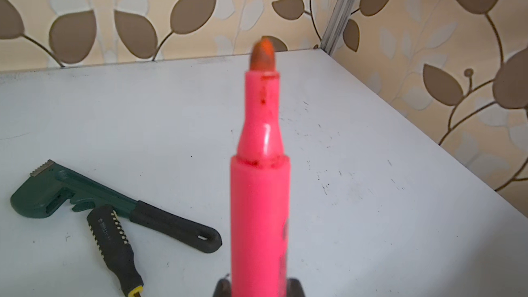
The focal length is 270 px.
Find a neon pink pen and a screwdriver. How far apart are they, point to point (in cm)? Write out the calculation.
Neon pink pen: at (261, 163), depth ≈ 6.0 cm
Screwdriver: at (107, 231), depth ≈ 26.7 cm
Gap across the image ≈ 17.0 cm
Depth gap = 26.7 − 6.0 = 20.7 cm
Total distance = √(gap across the image² + depth gap²) = √(17.0² + 20.7²) = 26.8 cm
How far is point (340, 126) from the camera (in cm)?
53.8
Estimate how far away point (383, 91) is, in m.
0.733
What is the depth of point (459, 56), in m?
0.577
